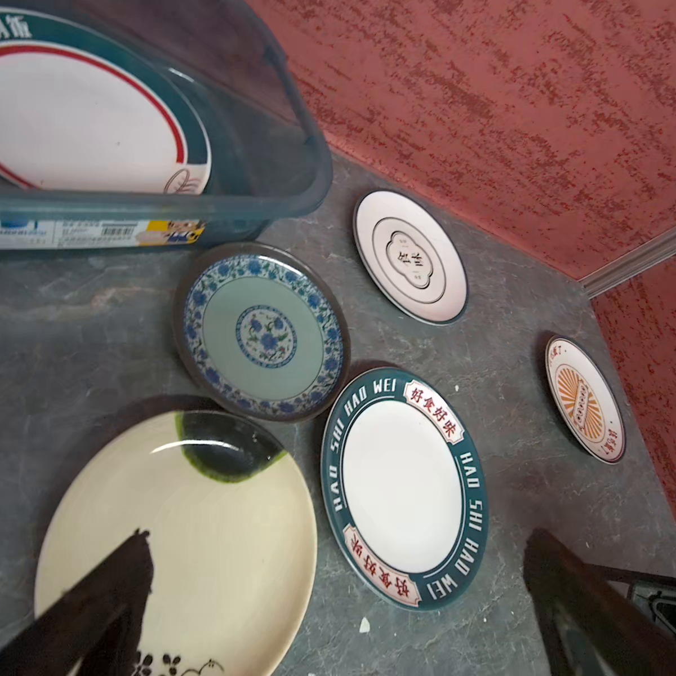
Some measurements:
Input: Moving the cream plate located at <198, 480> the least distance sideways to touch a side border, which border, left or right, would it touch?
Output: left
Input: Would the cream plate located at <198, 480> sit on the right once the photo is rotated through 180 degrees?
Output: yes
